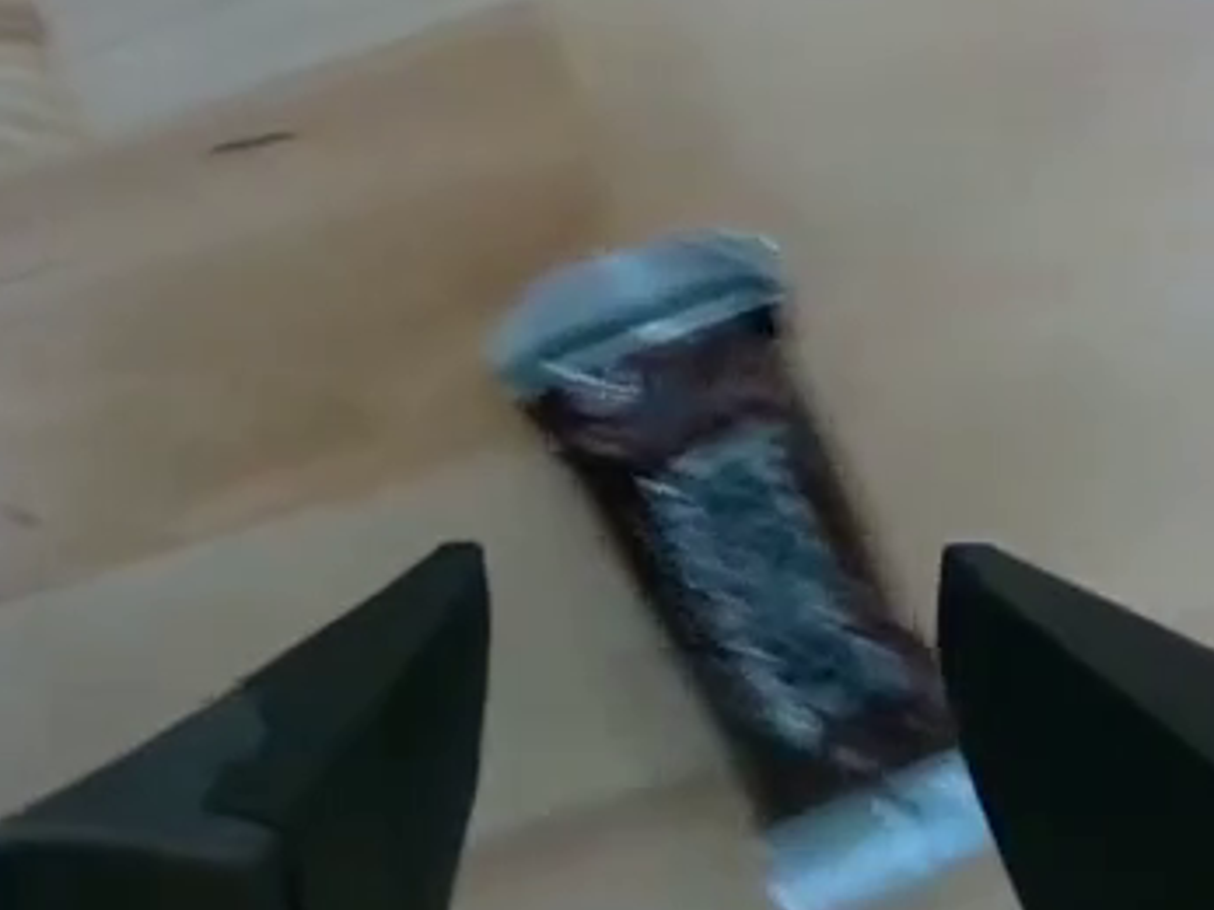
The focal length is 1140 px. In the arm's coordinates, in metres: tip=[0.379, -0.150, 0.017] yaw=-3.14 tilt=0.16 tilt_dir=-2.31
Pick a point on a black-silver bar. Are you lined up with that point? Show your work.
Black-silver bar: at (736, 565)
Where the gripper would land: (712, 574)
Error right in the image ≈ 0.002 m
Error up in the image ≈ 0.001 m
Image right, in the arm's axes = (cos(yaw), sin(yaw)) = (cos(-3.14), sin(-3.14)) = (-1.000, -0.002)
Image up, in the arm's axes = (-sin(yaw), cos(yaw)) = (0.002, -1.000)
Move = error right × image right + error up × image up = 0.002 × (-1.000, -0.002) + 0.001 × (0.002, -1.000) = (-0.002, -0.001) m
New position = tip + move = (0.379, -0.150) + (-0.002, -0.001) = (0.377, -0.151) m
Distance to move = √((-0.002)² + (-0.001)²) = 0.002 m
Lined up (within 0.02 m)? 0.002 < 0.02, so yes
